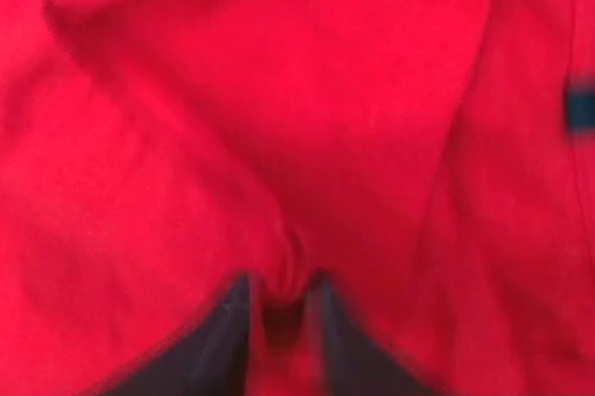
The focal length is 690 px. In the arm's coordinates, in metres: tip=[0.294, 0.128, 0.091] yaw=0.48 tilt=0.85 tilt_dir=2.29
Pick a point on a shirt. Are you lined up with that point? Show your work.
Shirt: at (184, 88)
Going straight down, the gripper lands at: (349, 246)
Error right in the image ≈ -0.056 m
Error up in the image ≈ 0.052 m
Image right, in the arm's axes = (cos(yaw), sin(yaw)) = (cos(0.48), sin(0.48)) = (0.887, 0.462)
Image up, in the arm's axes = (-sin(yaw), cos(yaw)) = (-0.462, 0.887)
Move = error right · image right + error up · image up = -0.056 · (0.887, 0.462) + 0.052 · (-0.462, 0.887) = (-0.074, 0.020) m
Target = tip + move = (0.294, 0.128) + (-0.074, 0.020) = (0.220, 0.148) m
Distance to move = √((-0.074)² + 0.020²) = 0.077 m
Lined up (within 0.02 m)? 0.077 ≥ 0.02, so no
